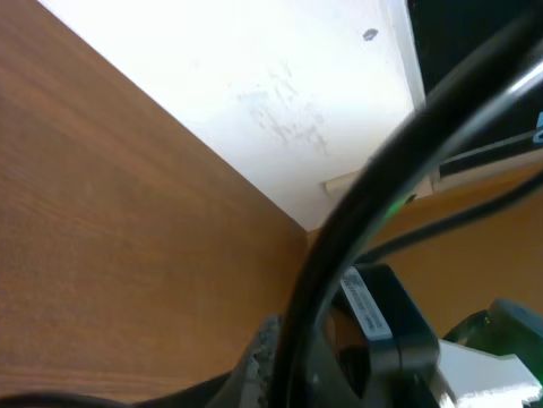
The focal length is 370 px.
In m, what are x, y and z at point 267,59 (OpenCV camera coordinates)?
(-0.005, -0.207, 0.528)

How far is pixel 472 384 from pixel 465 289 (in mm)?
851

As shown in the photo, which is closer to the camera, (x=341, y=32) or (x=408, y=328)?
(x=408, y=328)

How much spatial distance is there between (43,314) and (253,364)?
34.3 centimetres

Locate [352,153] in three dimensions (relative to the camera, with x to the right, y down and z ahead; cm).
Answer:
(16.7, -10.3, 74.7)

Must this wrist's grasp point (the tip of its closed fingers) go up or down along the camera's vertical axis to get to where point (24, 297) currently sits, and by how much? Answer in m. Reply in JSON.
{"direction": "down", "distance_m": 0.047}

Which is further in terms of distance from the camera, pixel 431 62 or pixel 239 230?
pixel 239 230

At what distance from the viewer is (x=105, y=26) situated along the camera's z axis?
46.6cm

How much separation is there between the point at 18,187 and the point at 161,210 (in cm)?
18.8

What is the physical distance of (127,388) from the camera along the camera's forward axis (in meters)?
0.392

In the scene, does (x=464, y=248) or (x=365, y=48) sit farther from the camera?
(x=464, y=248)

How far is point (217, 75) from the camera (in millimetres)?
547

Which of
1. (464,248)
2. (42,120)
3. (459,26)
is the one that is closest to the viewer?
(42,120)

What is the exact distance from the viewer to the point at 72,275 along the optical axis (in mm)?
375

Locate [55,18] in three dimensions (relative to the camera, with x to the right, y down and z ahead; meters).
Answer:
(-0.255, -0.220, 0.451)

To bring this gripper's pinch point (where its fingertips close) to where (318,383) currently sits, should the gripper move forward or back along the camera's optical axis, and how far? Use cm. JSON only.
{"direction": "back", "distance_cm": 3.4}

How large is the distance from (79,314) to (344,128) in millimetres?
509

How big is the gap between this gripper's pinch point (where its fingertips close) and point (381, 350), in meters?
0.028

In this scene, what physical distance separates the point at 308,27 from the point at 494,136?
57.9 cm

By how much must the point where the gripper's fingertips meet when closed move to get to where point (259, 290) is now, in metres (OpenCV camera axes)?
(-0.027, 0.133, 0.616)

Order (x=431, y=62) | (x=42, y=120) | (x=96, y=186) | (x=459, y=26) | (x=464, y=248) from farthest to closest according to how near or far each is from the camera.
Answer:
(x=464, y=248), (x=431, y=62), (x=459, y=26), (x=96, y=186), (x=42, y=120)

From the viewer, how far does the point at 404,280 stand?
2.959ft

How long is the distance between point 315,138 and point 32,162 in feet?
1.508

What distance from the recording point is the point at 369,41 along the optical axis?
51.0cm

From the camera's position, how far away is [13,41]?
1.286ft

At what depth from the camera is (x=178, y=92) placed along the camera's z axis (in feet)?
1.871

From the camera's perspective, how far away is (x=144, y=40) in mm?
487
